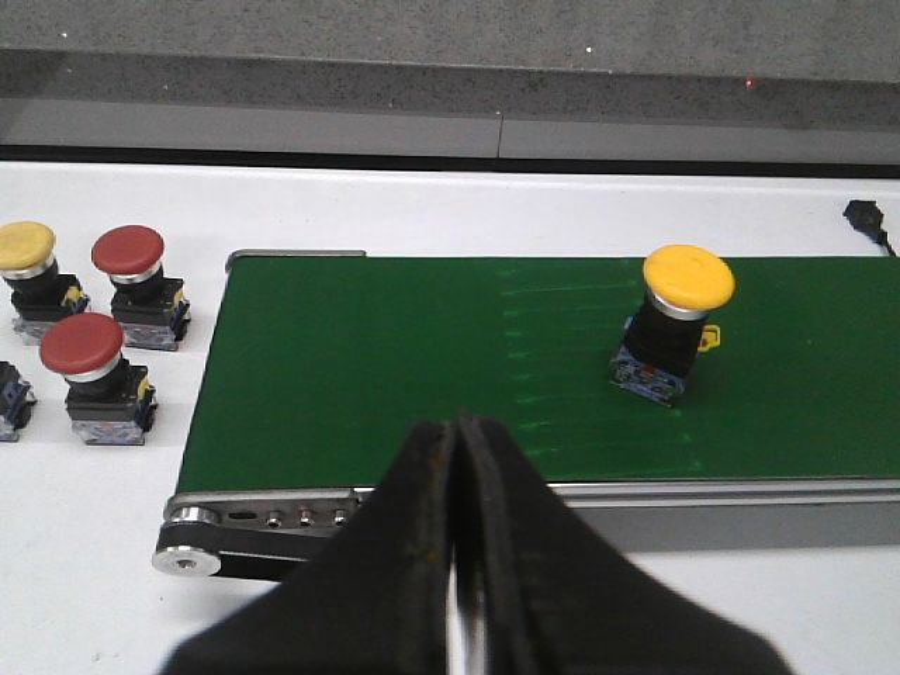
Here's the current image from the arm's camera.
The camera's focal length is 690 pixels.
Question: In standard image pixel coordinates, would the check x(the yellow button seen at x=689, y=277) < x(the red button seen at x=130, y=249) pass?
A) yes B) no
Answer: B

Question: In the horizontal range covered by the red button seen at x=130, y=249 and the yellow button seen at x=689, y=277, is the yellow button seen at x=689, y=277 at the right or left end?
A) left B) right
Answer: B

